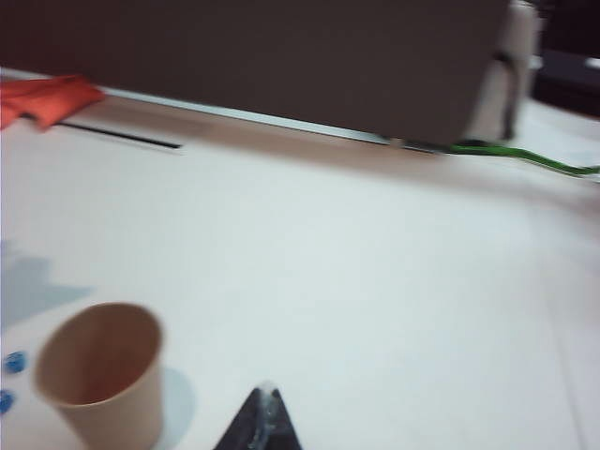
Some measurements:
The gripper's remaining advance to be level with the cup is 14.4 cm.
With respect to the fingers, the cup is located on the left.
